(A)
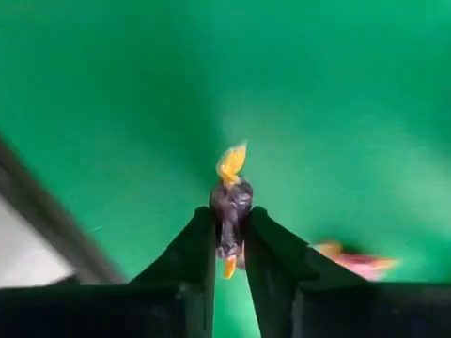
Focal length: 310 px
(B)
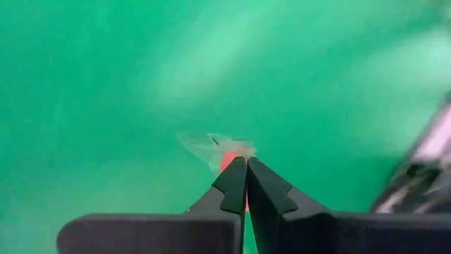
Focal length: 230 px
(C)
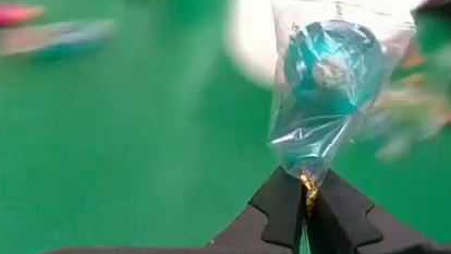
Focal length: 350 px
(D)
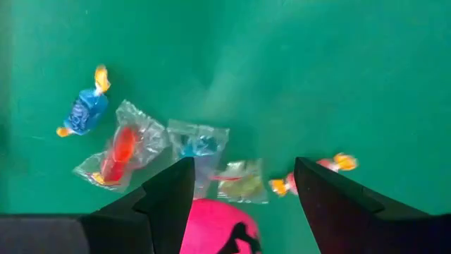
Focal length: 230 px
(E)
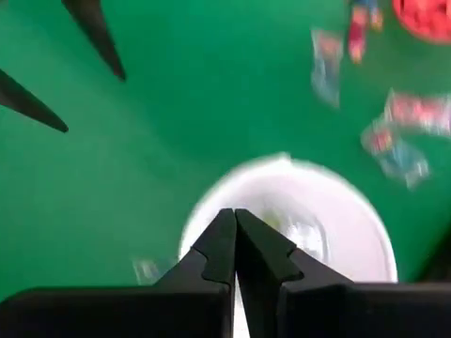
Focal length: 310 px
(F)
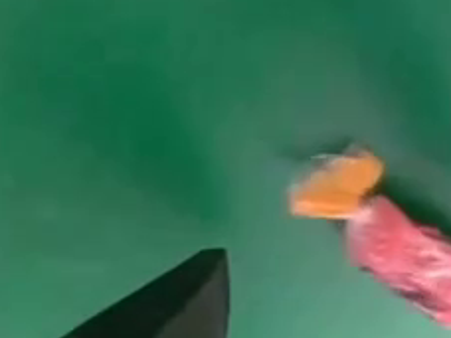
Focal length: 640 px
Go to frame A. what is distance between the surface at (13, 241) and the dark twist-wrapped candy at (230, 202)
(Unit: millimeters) 118 mm
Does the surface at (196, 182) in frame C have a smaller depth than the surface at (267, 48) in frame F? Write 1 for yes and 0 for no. 0
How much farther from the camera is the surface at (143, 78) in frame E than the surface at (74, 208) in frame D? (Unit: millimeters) 154 mm
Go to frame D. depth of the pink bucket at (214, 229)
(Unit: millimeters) 165 mm
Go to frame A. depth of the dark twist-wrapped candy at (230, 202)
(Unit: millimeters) 97 mm
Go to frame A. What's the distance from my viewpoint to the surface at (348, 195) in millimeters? 156 mm
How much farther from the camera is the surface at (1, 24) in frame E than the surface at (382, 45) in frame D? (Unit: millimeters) 281 mm
